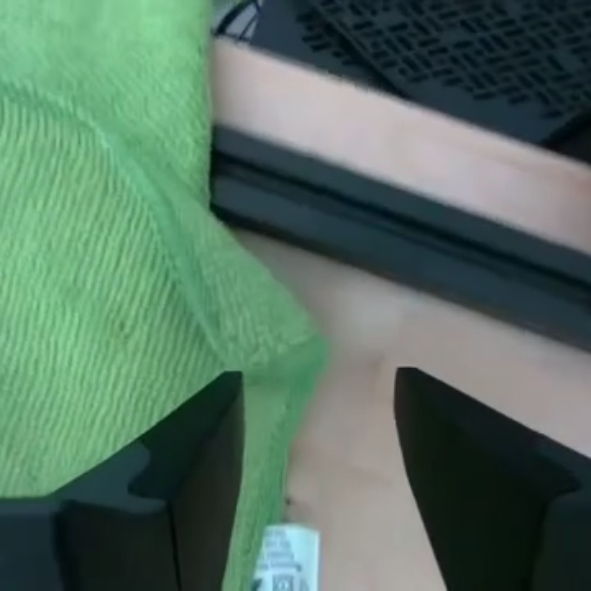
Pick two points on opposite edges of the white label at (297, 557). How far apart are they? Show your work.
True span ~ 1.6 cm
Endpoints: (260, 557), (319, 557)
Span in pixels = 319 - 260 = 59 px
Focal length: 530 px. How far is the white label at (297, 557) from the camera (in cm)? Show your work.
Depth = focal length * true span / span in pixels = 530 * 1.6 / 59 = 14.4 cm
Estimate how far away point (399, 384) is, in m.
0.102
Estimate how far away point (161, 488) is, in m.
0.060
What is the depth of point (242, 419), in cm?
9.6
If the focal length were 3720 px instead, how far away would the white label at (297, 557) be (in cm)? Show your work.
Depth = focal length * true span / span in pixels = 3720 * 1.6 / 59 = 100.9 cm
